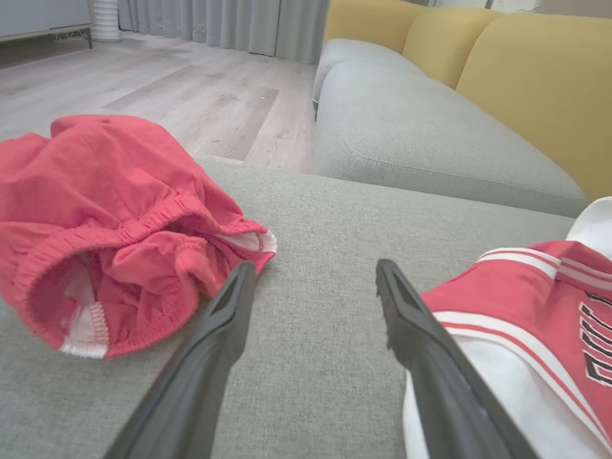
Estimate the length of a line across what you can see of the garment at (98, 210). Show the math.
Physical span ≈ 12.8 cm
Endpoints: (47, 138), (180, 326)
Span in the image = √((180 - 47)² + (326 - 138)²) = 230 px
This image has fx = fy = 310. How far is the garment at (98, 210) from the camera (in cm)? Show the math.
Depth = focal length × physical span / span in the image = 310 × 12.8 / 230 = 17.3 cm
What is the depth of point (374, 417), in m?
0.163
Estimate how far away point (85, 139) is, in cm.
17.3
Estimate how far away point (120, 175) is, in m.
0.179
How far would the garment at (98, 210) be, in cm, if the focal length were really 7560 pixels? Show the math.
Depth = focal length × physical span / span in the image = 7560 × 12.8 / 230 = 420.7 cm
